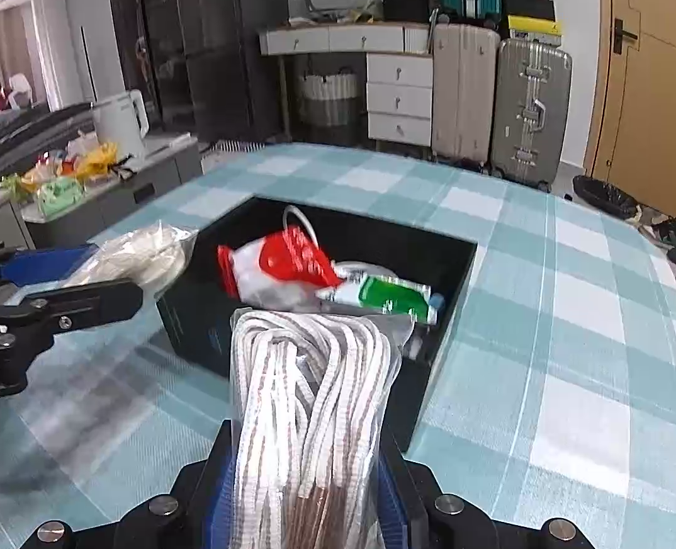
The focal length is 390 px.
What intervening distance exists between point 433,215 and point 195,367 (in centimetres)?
31.2

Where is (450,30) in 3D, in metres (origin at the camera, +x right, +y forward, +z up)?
(0.537, 1.488, 1.154)

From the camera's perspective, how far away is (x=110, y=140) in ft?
3.251

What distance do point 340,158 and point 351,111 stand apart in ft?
5.290

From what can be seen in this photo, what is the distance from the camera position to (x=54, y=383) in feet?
0.749

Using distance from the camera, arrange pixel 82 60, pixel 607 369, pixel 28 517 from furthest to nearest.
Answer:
pixel 82 60
pixel 607 369
pixel 28 517

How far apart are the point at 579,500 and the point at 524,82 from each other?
1.786 meters

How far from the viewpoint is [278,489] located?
93mm

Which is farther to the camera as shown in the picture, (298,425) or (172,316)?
(172,316)

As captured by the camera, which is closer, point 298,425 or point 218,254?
point 298,425

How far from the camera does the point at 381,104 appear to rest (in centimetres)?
188.1

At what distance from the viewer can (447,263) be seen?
0.252 m

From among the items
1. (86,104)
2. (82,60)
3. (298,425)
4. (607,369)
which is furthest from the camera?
(82,60)

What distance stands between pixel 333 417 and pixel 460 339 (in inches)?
7.43

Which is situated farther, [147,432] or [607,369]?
[607,369]

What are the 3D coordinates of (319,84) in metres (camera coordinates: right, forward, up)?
(-0.080, 1.922, 1.042)

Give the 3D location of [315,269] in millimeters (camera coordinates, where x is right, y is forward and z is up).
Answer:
(-13, 226, 3)

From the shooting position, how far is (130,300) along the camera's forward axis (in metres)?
0.148

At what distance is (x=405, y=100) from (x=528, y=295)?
1.758 metres

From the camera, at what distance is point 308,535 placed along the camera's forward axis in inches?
3.43

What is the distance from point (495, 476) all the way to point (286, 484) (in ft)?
0.472

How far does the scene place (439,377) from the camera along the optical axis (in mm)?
241

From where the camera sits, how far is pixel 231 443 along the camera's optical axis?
9.8 cm
